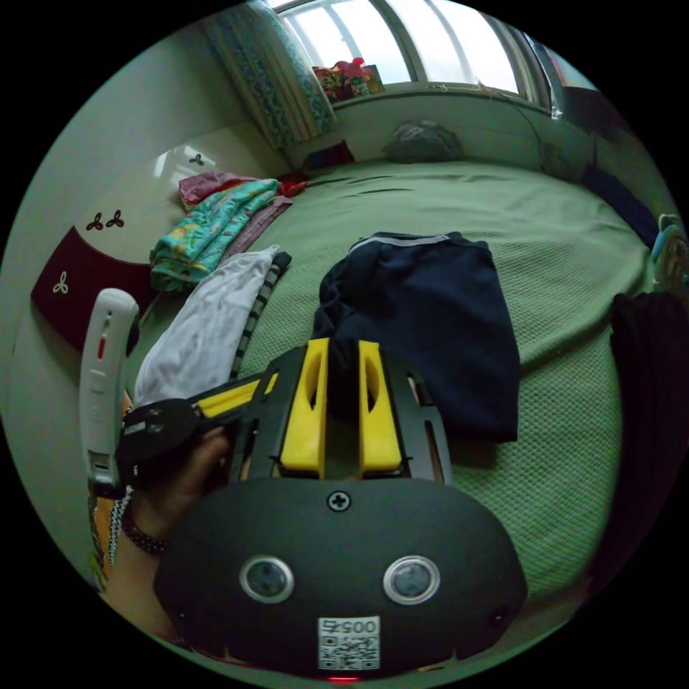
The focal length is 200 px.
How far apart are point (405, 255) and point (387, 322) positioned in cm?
10.8

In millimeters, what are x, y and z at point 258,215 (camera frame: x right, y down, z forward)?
(-329, -504, 611)

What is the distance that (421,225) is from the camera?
356 millimetres

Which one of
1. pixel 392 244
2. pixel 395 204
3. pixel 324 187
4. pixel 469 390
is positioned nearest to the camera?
pixel 469 390

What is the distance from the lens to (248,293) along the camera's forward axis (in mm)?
309

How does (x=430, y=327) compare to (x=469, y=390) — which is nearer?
(x=469, y=390)

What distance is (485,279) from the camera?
0.717 ft

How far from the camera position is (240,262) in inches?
14.12

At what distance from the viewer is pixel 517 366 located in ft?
0.530

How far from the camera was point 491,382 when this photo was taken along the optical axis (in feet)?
0.552

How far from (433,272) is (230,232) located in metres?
0.614

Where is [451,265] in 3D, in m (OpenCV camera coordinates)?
(0.145, -0.117, 0.243)

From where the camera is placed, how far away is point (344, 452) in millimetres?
196

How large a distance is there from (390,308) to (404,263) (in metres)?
0.075

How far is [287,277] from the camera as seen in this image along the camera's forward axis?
374 mm

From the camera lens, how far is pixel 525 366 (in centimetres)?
17.2

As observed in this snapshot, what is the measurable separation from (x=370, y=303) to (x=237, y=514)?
22.4 cm

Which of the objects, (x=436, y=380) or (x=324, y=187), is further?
(x=324, y=187)

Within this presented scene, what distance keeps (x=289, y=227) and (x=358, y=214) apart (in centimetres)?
23.8

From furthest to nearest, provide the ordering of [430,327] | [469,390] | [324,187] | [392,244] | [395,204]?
1. [324,187]
2. [395,204]
3. [392,244]
4. [430,327]
5. [469,390]

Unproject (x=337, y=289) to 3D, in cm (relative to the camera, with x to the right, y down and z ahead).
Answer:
(-1.1, -7.3, 23.5)

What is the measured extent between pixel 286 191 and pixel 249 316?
835 mm

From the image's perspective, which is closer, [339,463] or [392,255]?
[339,463]
